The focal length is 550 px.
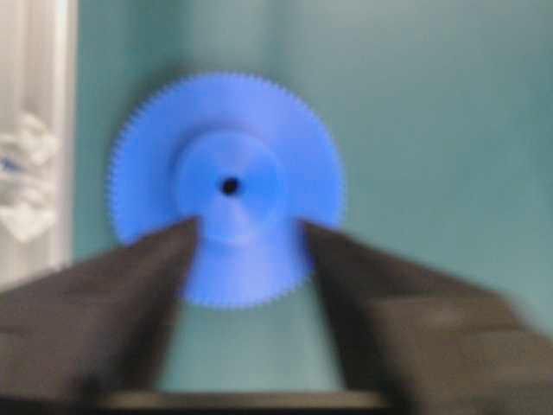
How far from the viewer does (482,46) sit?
13.52 inches

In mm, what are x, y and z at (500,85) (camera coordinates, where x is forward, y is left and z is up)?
(339, -145, 74)

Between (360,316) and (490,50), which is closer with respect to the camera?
(360,316)

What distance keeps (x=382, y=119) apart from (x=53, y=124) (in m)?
0.183

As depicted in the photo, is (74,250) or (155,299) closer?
(155,299)

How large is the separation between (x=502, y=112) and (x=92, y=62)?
24.6 centimetres

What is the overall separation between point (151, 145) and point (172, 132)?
0.041ft

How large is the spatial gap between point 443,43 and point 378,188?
0.107 m

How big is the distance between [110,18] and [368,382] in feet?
0.935

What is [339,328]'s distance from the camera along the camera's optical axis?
0.295 ft

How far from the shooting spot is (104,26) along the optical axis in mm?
317

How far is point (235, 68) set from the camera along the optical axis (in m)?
0.324

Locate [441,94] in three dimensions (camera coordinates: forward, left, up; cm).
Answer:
(33.5, -10.7, 6.7)

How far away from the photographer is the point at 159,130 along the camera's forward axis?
28.1 centimetres

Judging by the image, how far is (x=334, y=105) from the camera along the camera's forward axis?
32.1cm

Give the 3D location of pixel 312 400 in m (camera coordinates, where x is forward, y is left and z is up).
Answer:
(0.088, -0.007, -0.031)

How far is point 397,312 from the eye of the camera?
0.256 feet

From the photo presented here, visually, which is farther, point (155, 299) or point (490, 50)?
point (490, 50)

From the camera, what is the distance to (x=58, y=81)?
0.288 m

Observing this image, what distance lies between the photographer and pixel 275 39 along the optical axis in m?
0.330

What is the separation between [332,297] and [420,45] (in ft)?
0.932
